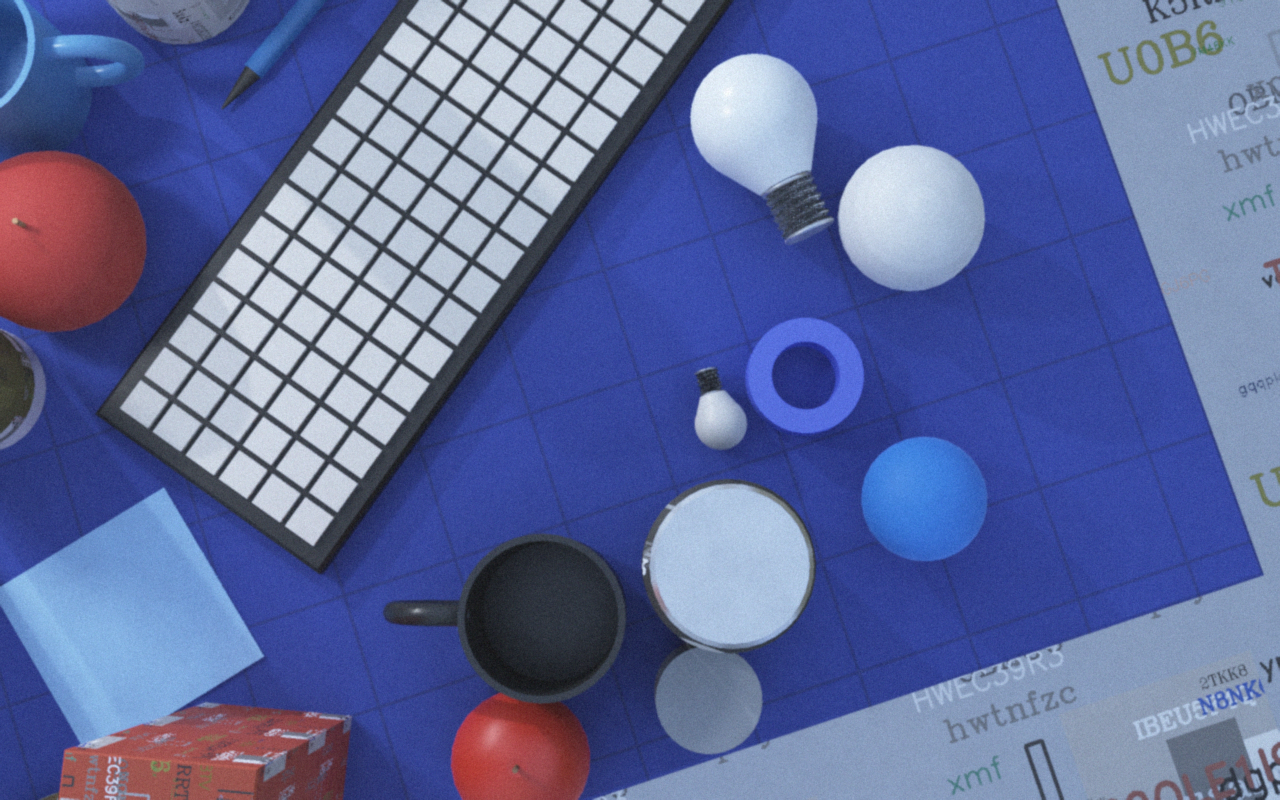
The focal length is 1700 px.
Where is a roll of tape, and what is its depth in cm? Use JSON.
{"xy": [828, 347], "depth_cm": 79.1}
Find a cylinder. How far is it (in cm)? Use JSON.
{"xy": [707, 699], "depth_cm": 74.0}
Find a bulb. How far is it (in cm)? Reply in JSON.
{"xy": [763, 137], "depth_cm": 76.4}
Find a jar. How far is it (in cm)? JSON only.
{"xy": [729, 566], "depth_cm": 66.7}
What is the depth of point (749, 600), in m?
0.665
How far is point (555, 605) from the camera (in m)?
0.795
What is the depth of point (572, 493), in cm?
80.3
